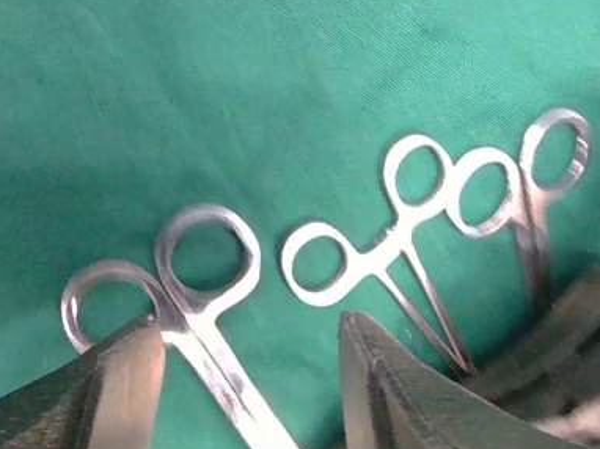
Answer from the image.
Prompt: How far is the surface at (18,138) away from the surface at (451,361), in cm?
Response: 15.3 cm

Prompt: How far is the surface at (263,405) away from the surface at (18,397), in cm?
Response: 10.6 cm

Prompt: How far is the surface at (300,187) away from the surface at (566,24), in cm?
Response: 9.1 cm

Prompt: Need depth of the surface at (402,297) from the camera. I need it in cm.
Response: 19.2 cm

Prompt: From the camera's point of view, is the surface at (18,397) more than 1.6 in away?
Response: Yes

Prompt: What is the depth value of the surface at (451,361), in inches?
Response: 8.3 in

